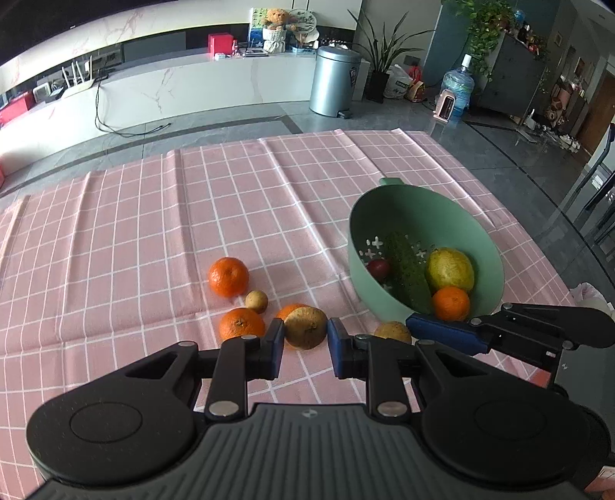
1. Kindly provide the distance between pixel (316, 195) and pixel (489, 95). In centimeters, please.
Somewhere around 278.1 cm.
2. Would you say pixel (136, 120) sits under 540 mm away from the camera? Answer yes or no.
no
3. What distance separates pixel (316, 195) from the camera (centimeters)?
42.9 cm, roughly.
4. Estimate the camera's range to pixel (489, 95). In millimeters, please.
The camera is 2032 mm from pixel (489, 95).
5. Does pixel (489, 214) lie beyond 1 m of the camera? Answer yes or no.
no
